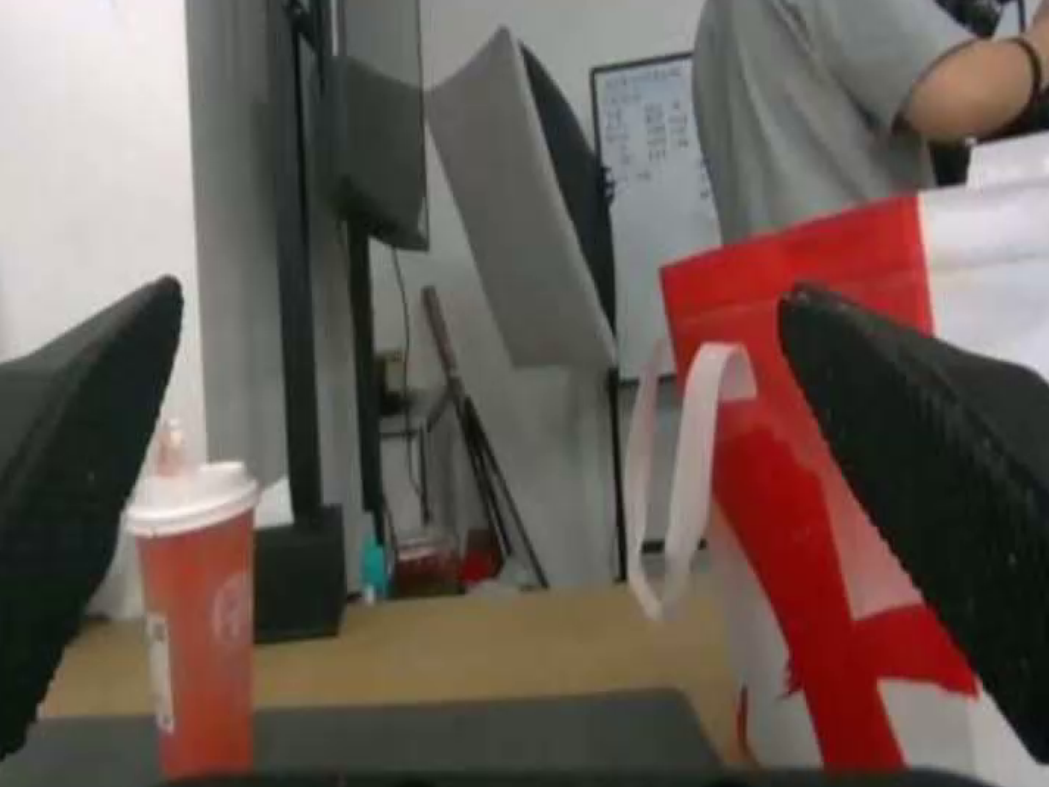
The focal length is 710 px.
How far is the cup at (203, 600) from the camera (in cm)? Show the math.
Physical size ≈ 7.2 cm
Edges: (143, 599), (253, 602)
Size in pixels = √((253 − 143)² + (602 − 599)²) = 110 px
Depth = focal length × physical size ÷ size in pixels = 710 × 7.2 ÷ 110 = 46.5 cm
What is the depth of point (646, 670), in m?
0.682
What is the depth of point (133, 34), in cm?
94.6
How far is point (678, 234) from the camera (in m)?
2.761
